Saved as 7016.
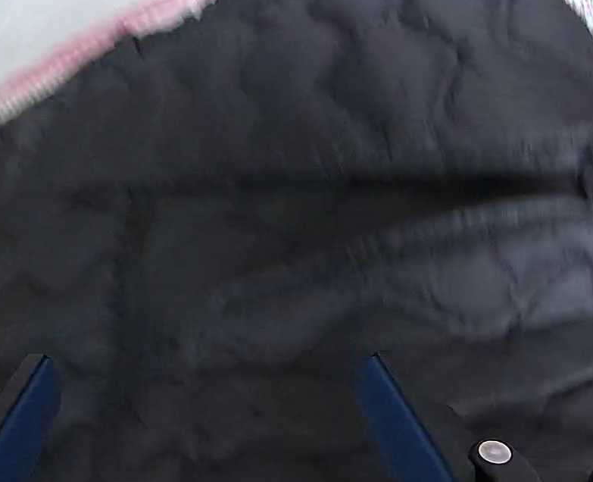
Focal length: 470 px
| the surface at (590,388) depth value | 14 centimeters |
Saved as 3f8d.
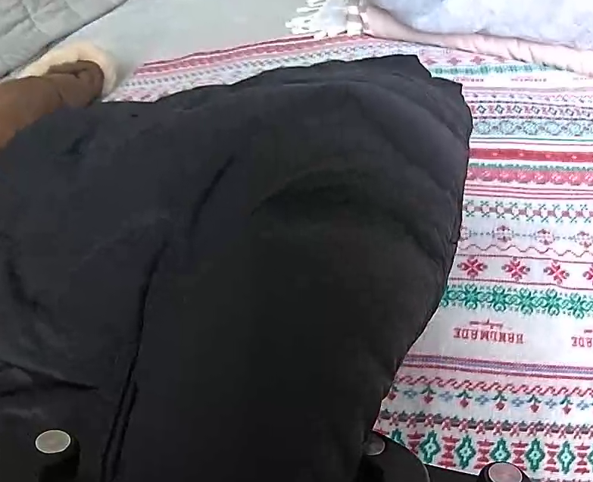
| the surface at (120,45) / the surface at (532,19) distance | 67 centimeters |
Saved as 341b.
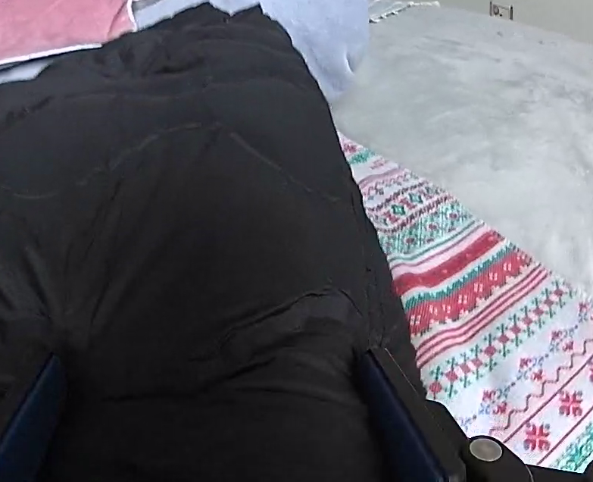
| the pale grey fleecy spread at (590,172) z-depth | 36 centimeters |
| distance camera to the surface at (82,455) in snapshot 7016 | 19 centimeters |
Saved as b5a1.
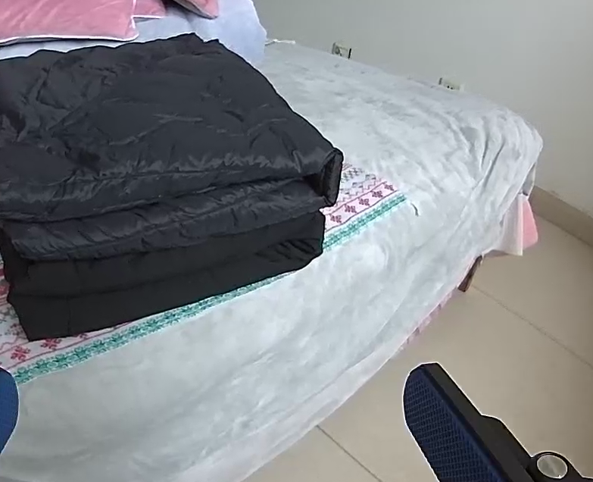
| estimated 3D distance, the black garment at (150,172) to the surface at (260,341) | 21 centimeters |
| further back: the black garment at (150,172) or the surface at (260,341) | The surface at (260,341) |
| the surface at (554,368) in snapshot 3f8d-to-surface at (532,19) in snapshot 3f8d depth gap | 18 centimeters |
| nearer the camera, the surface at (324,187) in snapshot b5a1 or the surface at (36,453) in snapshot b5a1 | The surface at (36,453) in snapshot b5a1 |
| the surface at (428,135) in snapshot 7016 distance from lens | 21 centimeters |
